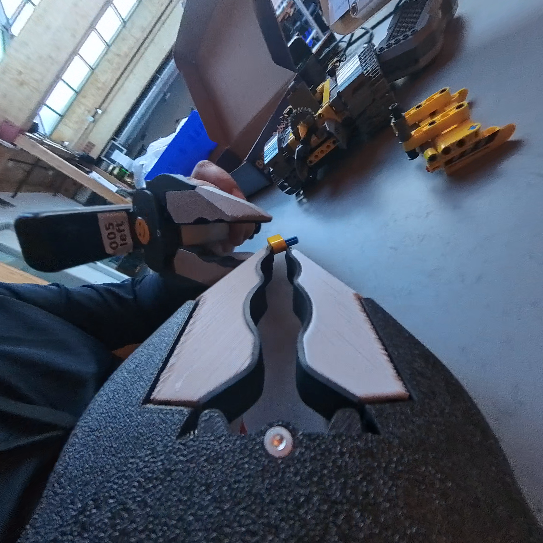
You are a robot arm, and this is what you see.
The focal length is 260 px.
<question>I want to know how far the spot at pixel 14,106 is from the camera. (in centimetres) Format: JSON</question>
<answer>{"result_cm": 396.7}</answer>
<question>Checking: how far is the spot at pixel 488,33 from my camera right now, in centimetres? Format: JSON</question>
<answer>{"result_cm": 22.3}</answer>
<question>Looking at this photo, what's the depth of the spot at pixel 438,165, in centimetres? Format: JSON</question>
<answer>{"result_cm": 16.9}</answer>
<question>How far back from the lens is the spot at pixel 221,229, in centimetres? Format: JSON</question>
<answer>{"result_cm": 25.4}</answer>
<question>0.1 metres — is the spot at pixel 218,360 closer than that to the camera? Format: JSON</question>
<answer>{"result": true}</answer>
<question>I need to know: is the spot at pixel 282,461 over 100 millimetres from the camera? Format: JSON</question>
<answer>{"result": false}</answer>
